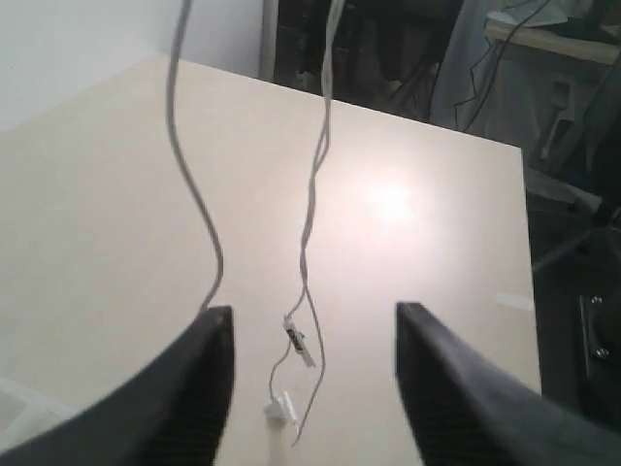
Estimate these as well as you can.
depth margin the surface at (229, 438) over the surface at (497, 436) (millimeters) ... 300
camera-nearest of the surface at (596, 104) and the surface at (616, 231) ... surface at (596, 104)
farther item, the surface at (540, 116) vs the surface at (441, 437) ... surface at (540, 116)
measured depth of the surface at (354, 344) (millimeters) ... 448
true distance the surface at (540, 116) to the surface at (497, 436) (millimeters) ... 1882
the surface at (229, 438) / the surface at (616, 231) distance (millimeters) ... 1760
